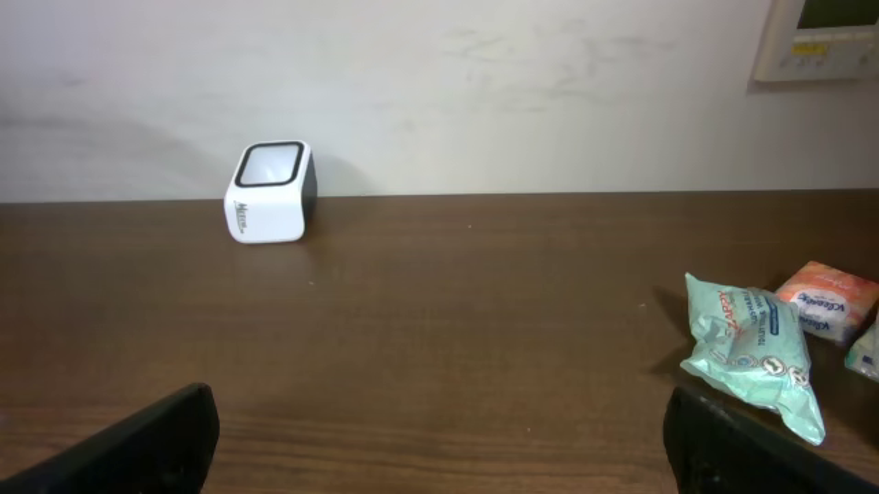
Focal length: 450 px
How much space is there between your fingertips and the teal packet @ (754,356) (centimeters)? Just the number.

28.4

Find the left/right offset of the orange packet @ (827,301) relative to the tips of the gripper. In centimeters, please. Just the number. Use signs: + is right.

30.6

How far forward, along the gripper's axis, is the orange packet @ (827,301) from the tips of the jaws (centimeters)? Just the number.

22.7

